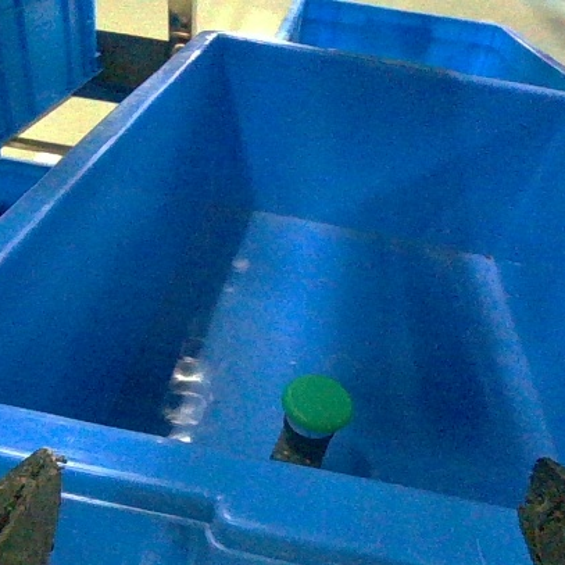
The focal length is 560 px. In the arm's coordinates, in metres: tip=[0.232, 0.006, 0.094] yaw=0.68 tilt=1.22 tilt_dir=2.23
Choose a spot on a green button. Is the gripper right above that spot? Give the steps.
Green button: pixel (318, 406)
Going straight down, the gripper lands at: (263, 554)
Offset right in the picture ~ 0.042 m
Offset up in the picture ~ 0.117 m
Picture right, in the arm's axes = (cos(yaw), sin(yaw)) = (cos(0.68), sin(0.68)) = (0.778, 0.629)
Picture up, in the arm's axes = (-sin(yaw), cos(yaw)) = (-0.629, 0.778)
Move = offset right * picture right + offset up * picture up = 0.042 * (0.778, 0.629) + 0.117 * (-0.629, 0.778) = (-0.041, 0.117) m
Goal = tip + move = (0.232, 0.006) + (-0.041, 0.117) = (0.191, 0.123) m
Distance to move = sqrt((-0.041)**2 + 0.117**2) = 0.124 m
Lined up (within 0.02 m)? 0.124 >= 0.02, so no
